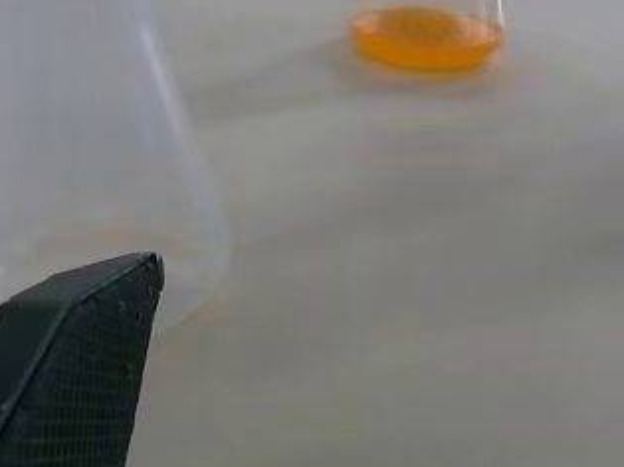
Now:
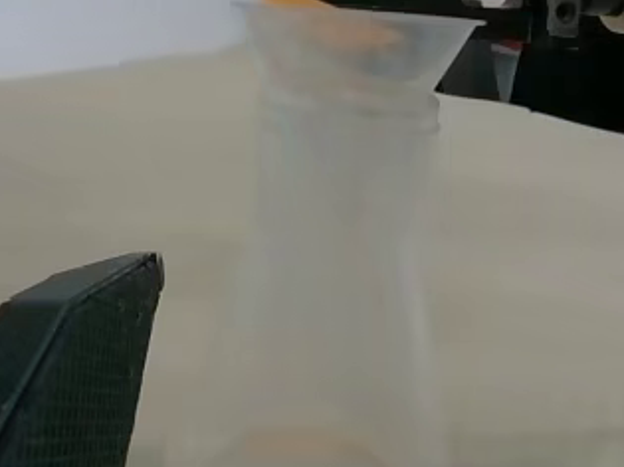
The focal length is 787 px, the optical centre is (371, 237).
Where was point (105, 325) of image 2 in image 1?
on the gripper
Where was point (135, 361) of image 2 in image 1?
on the gripper
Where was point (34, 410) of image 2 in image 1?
on the gripper
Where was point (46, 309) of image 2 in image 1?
on the gripper
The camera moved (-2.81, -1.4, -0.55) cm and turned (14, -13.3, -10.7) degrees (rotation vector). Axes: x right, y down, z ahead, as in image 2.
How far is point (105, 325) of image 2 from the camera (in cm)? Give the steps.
In image 1: it moves with the camera, so can't triangulate
Estimated depth ≈ 8.3 cm
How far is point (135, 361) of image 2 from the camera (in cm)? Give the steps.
In image 1: it moves with the camera, so can't triangulate
Estimated depth ≈ 9.4 cm
